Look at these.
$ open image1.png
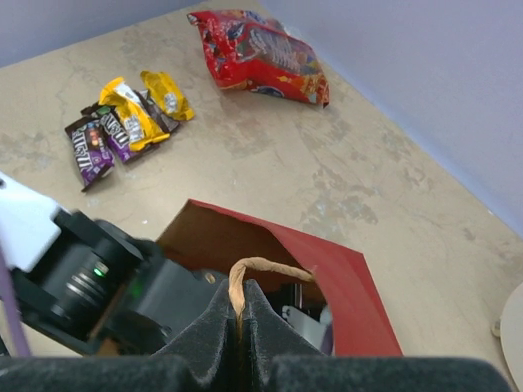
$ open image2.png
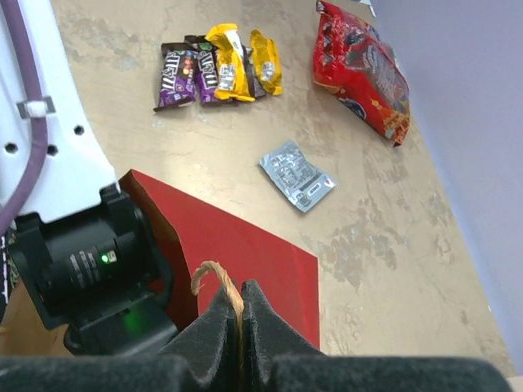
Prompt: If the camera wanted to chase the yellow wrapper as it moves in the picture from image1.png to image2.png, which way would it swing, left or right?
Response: right

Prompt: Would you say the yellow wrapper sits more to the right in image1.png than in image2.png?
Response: no

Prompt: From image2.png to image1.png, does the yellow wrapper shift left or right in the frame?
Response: left

